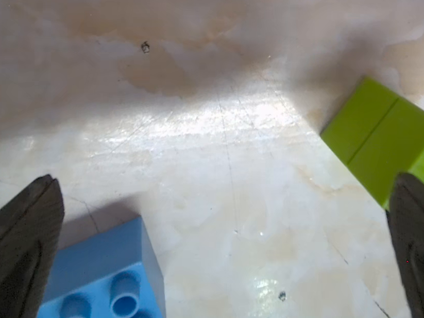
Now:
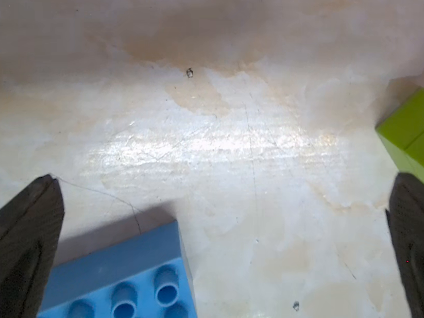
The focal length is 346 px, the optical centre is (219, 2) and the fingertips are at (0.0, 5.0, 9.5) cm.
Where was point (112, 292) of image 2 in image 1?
[60, 306]
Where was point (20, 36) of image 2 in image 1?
out of view
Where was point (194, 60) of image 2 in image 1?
[150, 31]
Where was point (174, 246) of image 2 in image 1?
[136, 246]
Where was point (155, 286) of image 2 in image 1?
[111, 297]
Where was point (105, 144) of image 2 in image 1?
[47, 135]
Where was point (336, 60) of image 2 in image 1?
[321, 25]
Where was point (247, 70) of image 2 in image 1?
[215, 42]
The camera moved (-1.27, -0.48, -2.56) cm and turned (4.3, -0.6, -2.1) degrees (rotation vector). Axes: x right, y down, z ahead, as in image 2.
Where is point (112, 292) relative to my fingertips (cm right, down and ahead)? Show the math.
Match in image 1: (60, 306)
Lens distortion: small
With the camera's turn undone = (60, 306) rotated by (-4.3, 0.6, 2.1) degrees = (41, 347)
Shift in x = 41 - 112 = -71 px
Pixels from centre = 41 - 219 = -178 px
Depth = (focal length * move right - pixels from centre * move ahead) / shift = (346 * (-1.27) - (-178) * (-2.56)) / (-71) = (-439.42 - 455.68) / (-71) = -895.1 / (-71) = 12.6 cm
Right of the camera ≈ -3.9 cm
Down from the camera ≈ 9.9 cm
From the fingertips = (right, down, depth) - fingertips = (-3.9, 9.9, 12.6) - (0.0, 5.0, 9.5) = (-3.9, 4.9, 3.1) cm
Between the fingers? no
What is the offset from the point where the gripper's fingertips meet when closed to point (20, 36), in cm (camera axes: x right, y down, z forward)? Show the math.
Match in image 1: out of view, so can't triangulate
Estimated depth ≈ 12.9 cm
Right of the camera = (x - centre x) * depth / focal length = (20 - 219) * 12.9 / 346 = -7.4 cm
Down from the camera = (y - centre y) * depth / focal length = (36 - 2) * 12.9 / 346 = 1.3 cm
From the fingertips = (right, down, depth) - fingertips = (-7.4, 1.3, 12.9) - (0.0, 5.0, 9.5) = (-7.4, -3.7, 3.4) cm
Between the fingers? no
